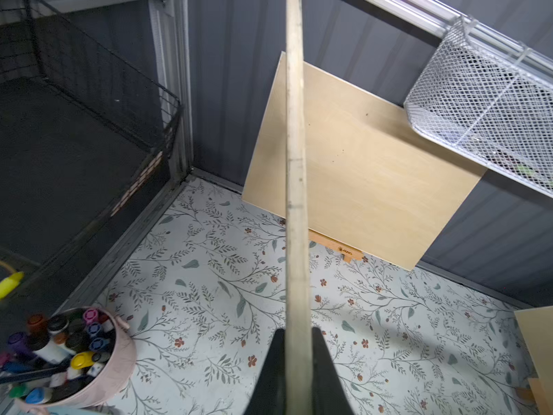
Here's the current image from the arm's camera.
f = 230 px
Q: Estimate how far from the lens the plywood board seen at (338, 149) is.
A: About 46.7 cm
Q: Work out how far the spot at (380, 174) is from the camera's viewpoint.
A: About 47.1 cm
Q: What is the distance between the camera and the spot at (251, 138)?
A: About 56.2 cm
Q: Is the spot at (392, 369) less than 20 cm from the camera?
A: Nope
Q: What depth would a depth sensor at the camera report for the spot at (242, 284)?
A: About 49.3 cm
